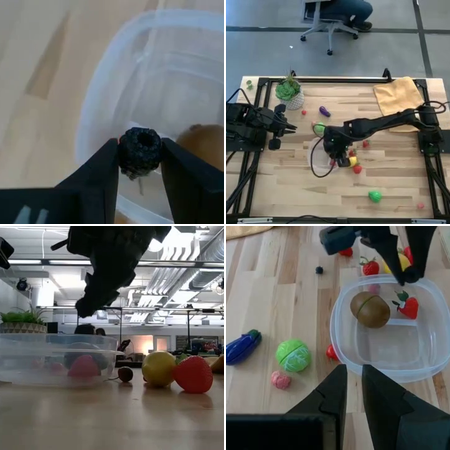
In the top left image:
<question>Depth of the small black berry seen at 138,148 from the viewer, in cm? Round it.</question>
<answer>9 cm</answer>
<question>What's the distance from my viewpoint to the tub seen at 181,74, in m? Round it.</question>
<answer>0.20 m</answer>
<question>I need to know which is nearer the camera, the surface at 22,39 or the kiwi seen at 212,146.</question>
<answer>the kiwi seen at 212,146</answer>
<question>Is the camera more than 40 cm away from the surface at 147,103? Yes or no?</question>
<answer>no</answer>
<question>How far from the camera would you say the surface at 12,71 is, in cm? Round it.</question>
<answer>25 cm</answer>
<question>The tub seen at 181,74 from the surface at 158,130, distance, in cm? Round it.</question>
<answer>6 cm</answer>
